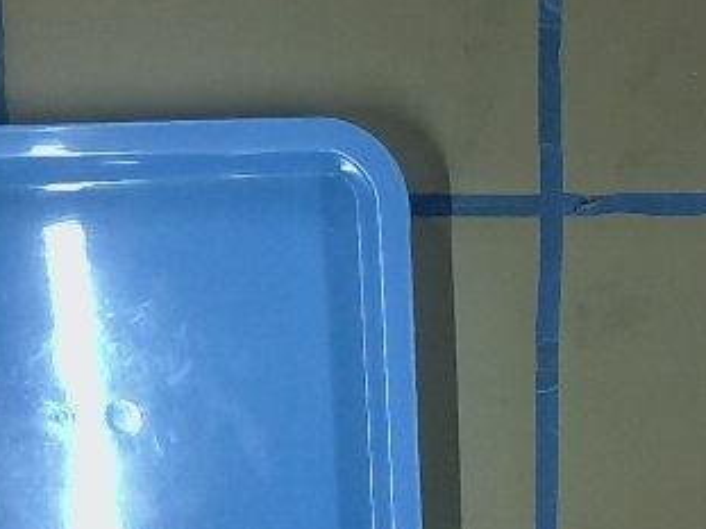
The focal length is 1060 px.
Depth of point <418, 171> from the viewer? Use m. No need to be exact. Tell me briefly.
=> The range from the camera to point <418, 171> is 0.47 m.
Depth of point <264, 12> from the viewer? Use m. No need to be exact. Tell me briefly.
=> The range from the camera to point <264, 12> is 0.47 m.
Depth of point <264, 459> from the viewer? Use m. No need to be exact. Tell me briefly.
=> The range from the camera to point <264, 459> is 0.49 m.
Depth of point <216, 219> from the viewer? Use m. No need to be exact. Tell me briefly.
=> The range from the camera to point <216, 219> is 0.48 m.
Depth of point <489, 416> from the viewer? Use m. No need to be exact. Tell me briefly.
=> The range from the camera to point <489, 416> is 0.48 m.
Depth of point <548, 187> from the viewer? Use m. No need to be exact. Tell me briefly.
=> The range from the camera to point <548, 187> is 0.46 m.
